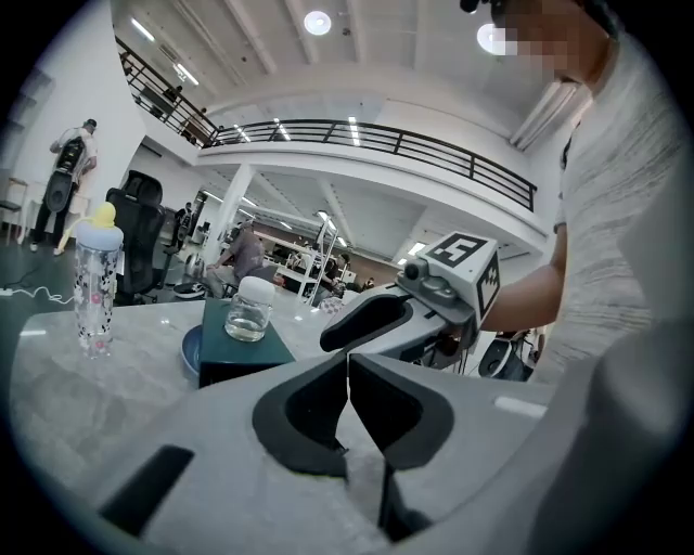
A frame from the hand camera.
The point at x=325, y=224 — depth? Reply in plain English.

The point at x=325, y=224 lies at roughly 240.4 cm from the camera.

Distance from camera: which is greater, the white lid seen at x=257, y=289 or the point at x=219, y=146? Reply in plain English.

Checking the white lid seen at x=257, y=289 against the point at x=219, y=146, the farther from the camera turns out to be the point at x=219, y=146.

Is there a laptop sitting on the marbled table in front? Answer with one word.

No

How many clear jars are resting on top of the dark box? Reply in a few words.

One jar

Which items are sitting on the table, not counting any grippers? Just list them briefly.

Patterned bottle, clear jar, dark green box, blue dish

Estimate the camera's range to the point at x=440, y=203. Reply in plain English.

The camera sees the point at x=440, y=203 at a depth of 210.4 cm.

